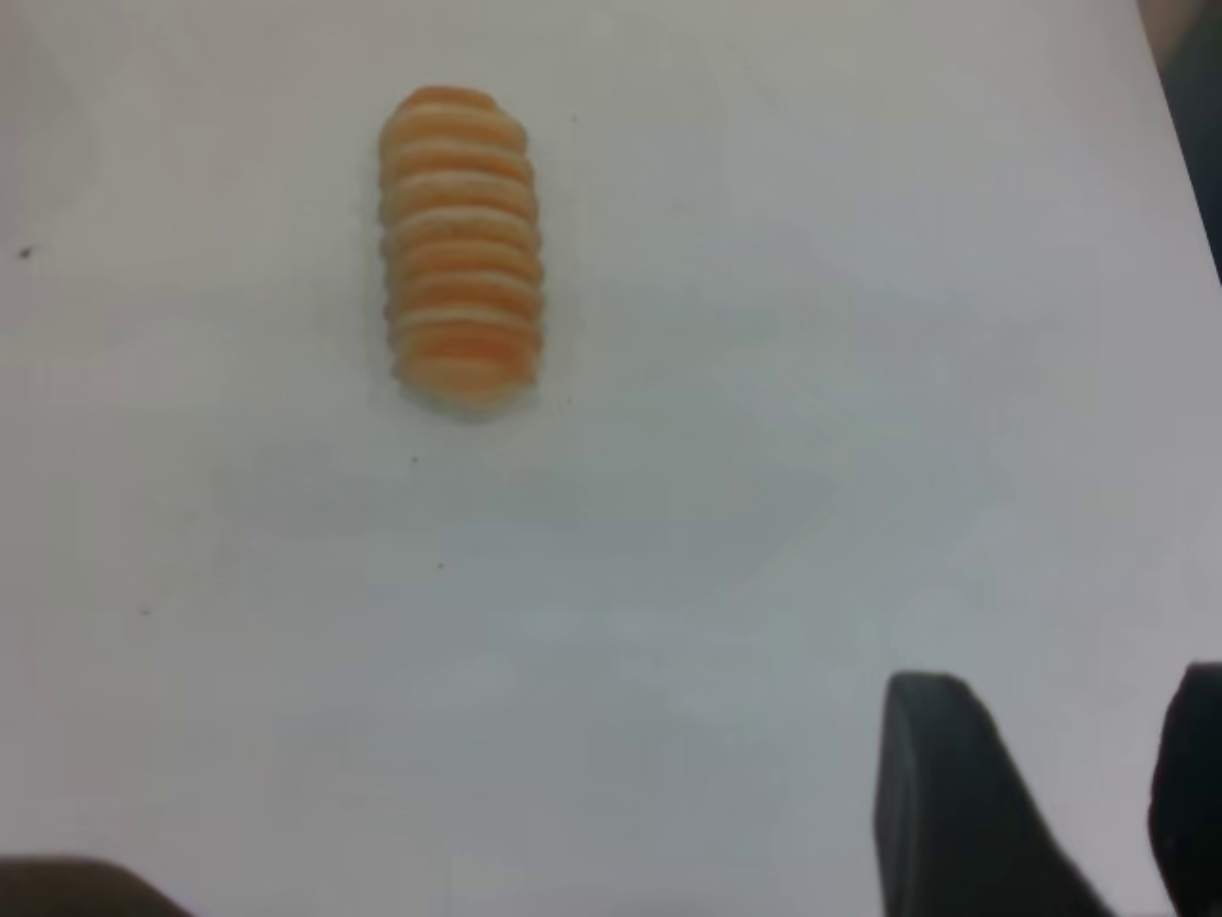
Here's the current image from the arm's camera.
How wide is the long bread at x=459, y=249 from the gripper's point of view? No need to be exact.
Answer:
6 cm
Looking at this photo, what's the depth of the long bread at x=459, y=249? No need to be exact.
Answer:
45 cm
